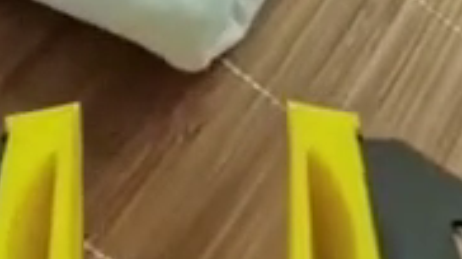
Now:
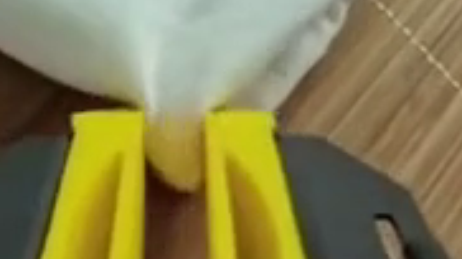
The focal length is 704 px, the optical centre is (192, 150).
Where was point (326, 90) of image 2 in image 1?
[290, 1]
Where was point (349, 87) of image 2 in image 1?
out of view
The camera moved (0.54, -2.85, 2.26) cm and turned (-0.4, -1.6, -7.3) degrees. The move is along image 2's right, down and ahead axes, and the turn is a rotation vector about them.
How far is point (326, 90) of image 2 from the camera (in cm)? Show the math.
Same point in image 1: (290, 1)
Lens distortion: small
With the camera's turn undone = (290, 1) rotated by (0.4, 1.6, 7.3) degrees = (329, 10)
Shift in y = 10 - 90 = -80 px
Pixels from centre = 10 - 150 = -140 px
Depth = (focal length × move down - pixels from centre × move ahead) / shift = (704 × (-2.85) - (-140) × 2.26) / (-80) = (-2006.4 - (-316.4)) / (-80) = -1690 / (-80) = 21.1 cm
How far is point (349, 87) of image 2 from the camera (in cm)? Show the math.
Same point in image 1: out of view, so can't triangulate
Estimated depth ≈ 21.2 cm
